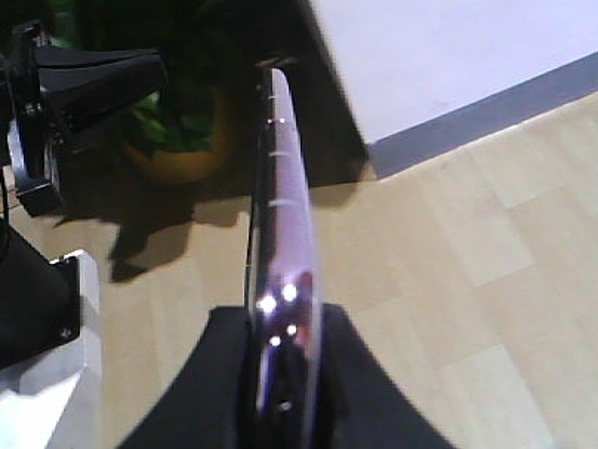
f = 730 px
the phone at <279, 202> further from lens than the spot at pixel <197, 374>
Yes.
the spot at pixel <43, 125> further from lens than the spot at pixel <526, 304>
No.
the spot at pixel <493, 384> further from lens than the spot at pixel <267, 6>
No.
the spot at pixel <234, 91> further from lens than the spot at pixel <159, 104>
Yes.
